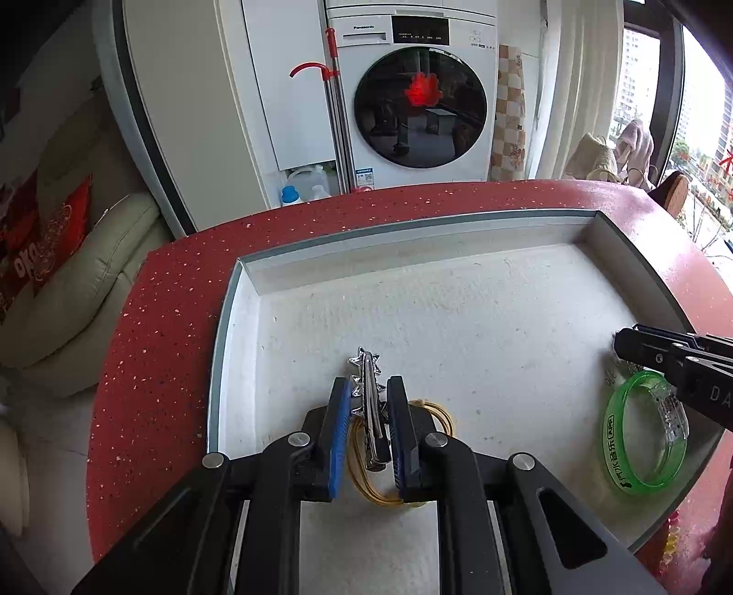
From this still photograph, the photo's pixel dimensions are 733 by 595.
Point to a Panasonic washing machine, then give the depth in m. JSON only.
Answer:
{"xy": [419, 105], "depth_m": 0.787}

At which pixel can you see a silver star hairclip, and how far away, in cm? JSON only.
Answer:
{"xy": [367, 380], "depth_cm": 12.4}

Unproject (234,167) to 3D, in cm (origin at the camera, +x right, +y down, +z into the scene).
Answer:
(-36.6, -39.4, 63.2)

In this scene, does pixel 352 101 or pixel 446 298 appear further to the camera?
pixel 352 101

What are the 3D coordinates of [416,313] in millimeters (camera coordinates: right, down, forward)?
(27, 0, 164)

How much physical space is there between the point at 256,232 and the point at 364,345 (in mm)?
165

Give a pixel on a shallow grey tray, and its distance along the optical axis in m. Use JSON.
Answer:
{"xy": [229, 321], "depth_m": 0.138}

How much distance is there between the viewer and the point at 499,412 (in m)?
0.123

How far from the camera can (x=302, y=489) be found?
2.42 inches

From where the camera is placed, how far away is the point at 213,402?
106 millimetres

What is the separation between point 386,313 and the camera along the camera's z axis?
16.6cm

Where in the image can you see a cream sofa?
(78, 284)

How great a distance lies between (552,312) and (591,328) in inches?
1.27

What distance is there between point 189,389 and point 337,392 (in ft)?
0.376

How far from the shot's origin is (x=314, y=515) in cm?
10.2

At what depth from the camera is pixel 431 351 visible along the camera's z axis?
148mm

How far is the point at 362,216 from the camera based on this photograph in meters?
0.241

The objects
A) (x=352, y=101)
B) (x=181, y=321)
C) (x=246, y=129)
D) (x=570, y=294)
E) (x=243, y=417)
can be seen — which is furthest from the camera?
(x=352, y=101)

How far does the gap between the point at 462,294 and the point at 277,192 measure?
891mm

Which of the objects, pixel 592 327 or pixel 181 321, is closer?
pixel 592 327

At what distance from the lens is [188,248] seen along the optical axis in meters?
0.245
